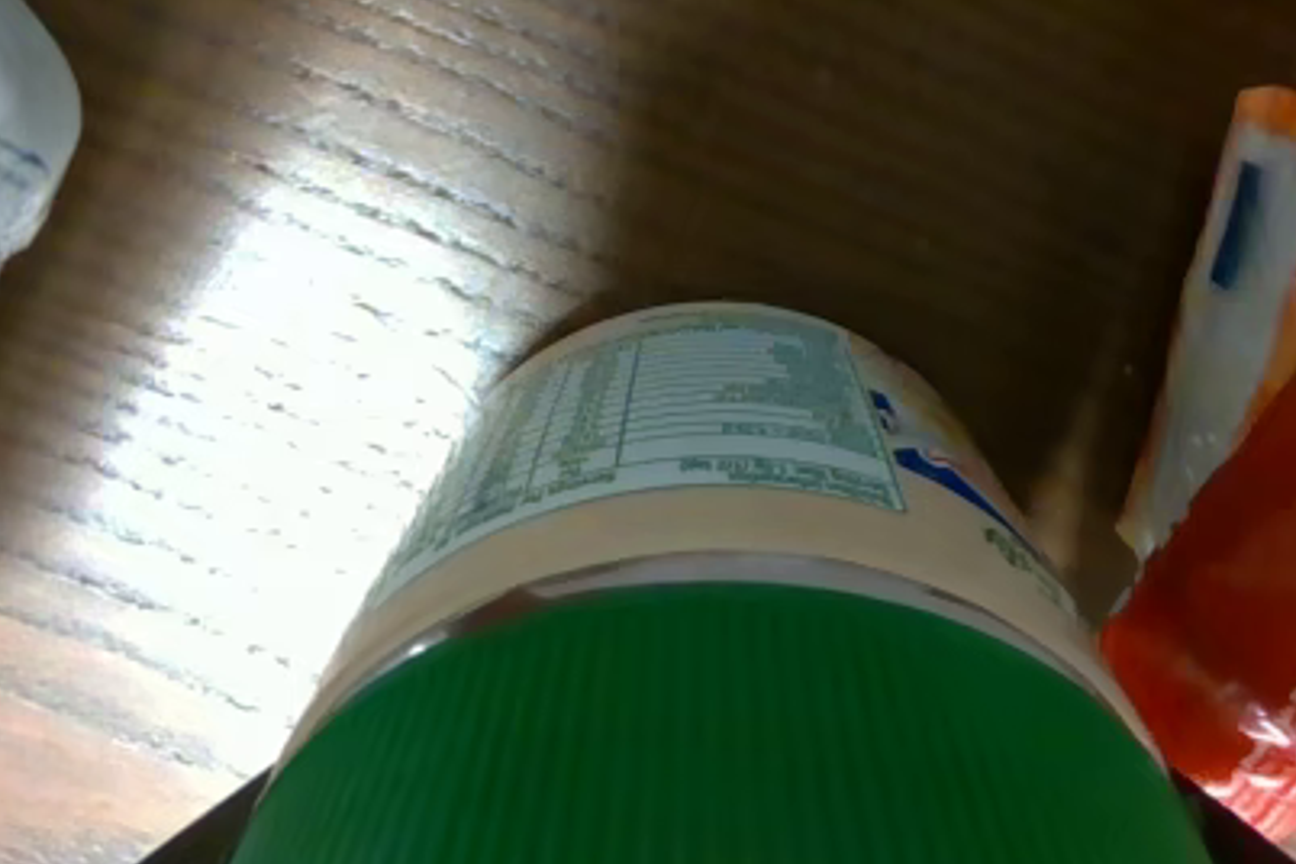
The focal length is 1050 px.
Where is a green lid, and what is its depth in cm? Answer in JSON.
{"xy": [681, 765], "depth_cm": 5.5}
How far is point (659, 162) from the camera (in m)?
0.109
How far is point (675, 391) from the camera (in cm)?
9.1
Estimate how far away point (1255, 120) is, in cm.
9.9
